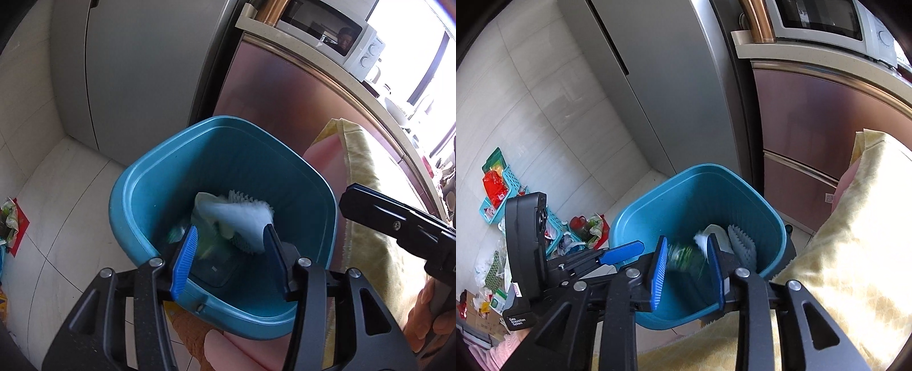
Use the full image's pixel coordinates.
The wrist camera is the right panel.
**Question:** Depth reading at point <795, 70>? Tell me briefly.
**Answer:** Roughly 268 millimeters from the viewpoint.

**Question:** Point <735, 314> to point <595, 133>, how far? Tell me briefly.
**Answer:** Best guess: 1265 millimeters.

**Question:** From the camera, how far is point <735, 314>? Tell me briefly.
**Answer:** Roughly 100 millimeters.

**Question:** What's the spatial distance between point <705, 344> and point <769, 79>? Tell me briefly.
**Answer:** Straight line: 527 millimeters.

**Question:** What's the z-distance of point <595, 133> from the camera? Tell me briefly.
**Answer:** Approximately 1041 millimeters.

